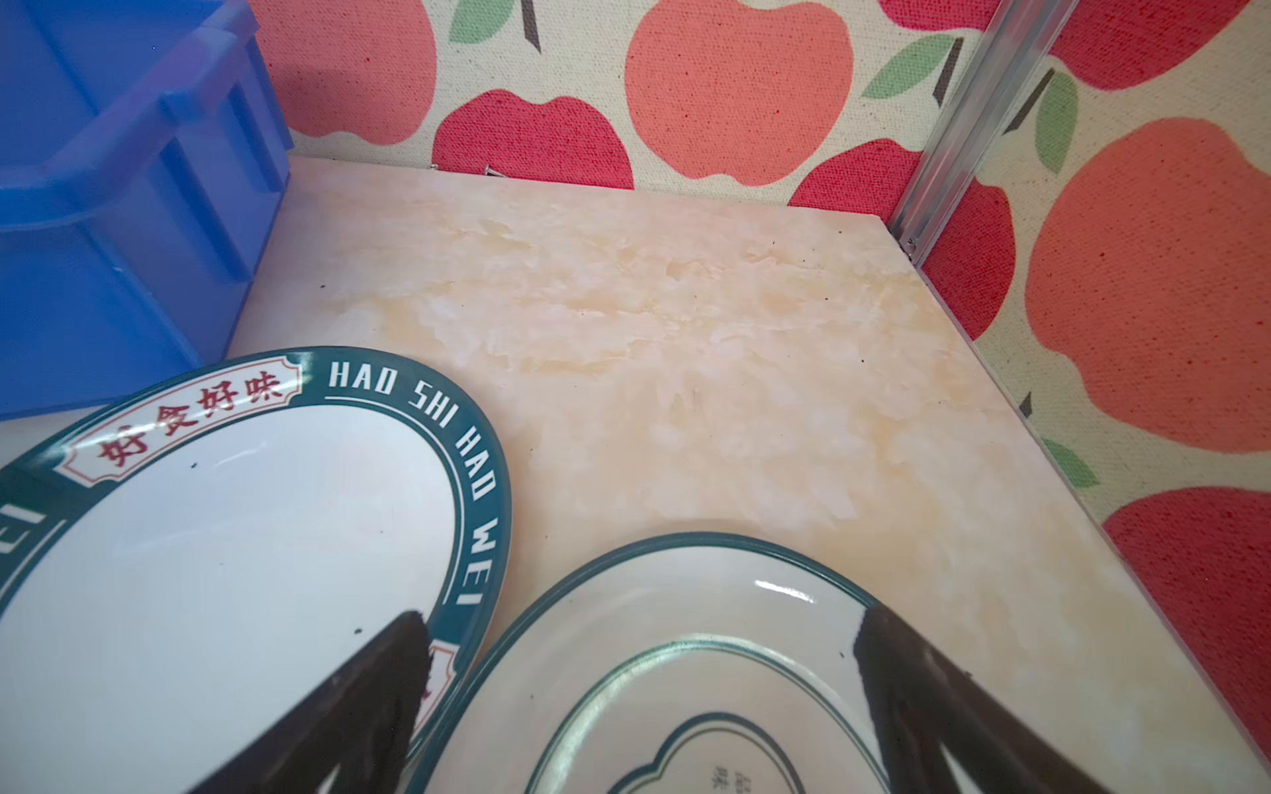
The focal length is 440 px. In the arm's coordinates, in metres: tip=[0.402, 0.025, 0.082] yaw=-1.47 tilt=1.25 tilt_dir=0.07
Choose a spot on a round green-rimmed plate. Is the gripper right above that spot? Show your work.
Round green-rimmed plate: pixel (677, 673)
Spot straight below the gripper: (616, 705)
Error right in the picture ≈ 0.020 m
Error up in the picture ≈ 0.008 m
Picture right, in the arm's axes = (cos(yaw), sin(yaw)) = (cos(-1.47), sin(-1.47)) = (0.101, -0.995)
Picture up, in the arm's axes = (-sin(yaw), cos(yaw)) = (0.995, 0.101)
Move = error right × picture right + error up × picture up = 0.020 × (0.101, -0.995) + 0.008 × (0.995, 0.101) = (0.010, -0.019) m
Target = tip + move = (0.402, 0.025) + (0.010, -0.019) = (0.412, 0.006) m
Length of the move = √(0.010² + (-0.019)²) = 0.021 m
Lined up (within 0.02 m)? 0.021 ≥ 0.02, so no
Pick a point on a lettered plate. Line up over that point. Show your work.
Lettered plate: pixel (280, 500)
Spot straight below the gripper: (616, 705)
Error right in the picture ≈ -0.133 m
Error up in the picture ≈ 0.061 m
Picture right, in the arm's axes = (cos(yaw), sin(yaw)) = (cos(-1.47), sin(-1.47)) = (0.101, -0.995)
Picture up, in the arm's axes = (-sin(yaw), cos(yaw)) = (0.995, 0.101)
Move = error right × picture right + error up × picture up = -0.133 × (0.101, -0.995) + 0.061 × (0.995, 0.101) = (0.047, 0.138) m
Target = tip + move = (0.402, 0.025) + (0.047, 0.138) = (0.449, 0.163) m
Length of the move = √(0.047² + 0.138²) = 0.146 m
Already lined up (within 0.02 m)? 0.146 ≥ 0.02, so no
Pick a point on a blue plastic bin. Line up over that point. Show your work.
Blue plastic bin: pixel (143, 128)
Spot straight below the gripper: (616, 705)
Error right in the picture ≈ -0.187 m
Error up in the picture ≈ 0.148 m
Picture right, in the arm's axes = (cos(yaw), sin(yaw)) = (cos(-1.47), sin(-1.47)) = (0.101, -0.995)
Picture up, in the arm's axes = (-sin(yaw), cos(yaw)) = (0.995, 0.101)
Move = error right × picture right + error up × picture up = -0.187 × (0.101, -0.995) + 0.148 × (0.995, 0.101) = (0.128, 0.201) m
Target = tip + move = (0.402, 0.025) + (0.128, 0.201) = (0.530, 0.226) m
Length of the move = √(0.128² + 0.201²) = 0.238 m
Already lined up (within 0.02 m)? 0.238 ≥ 0.02, so no
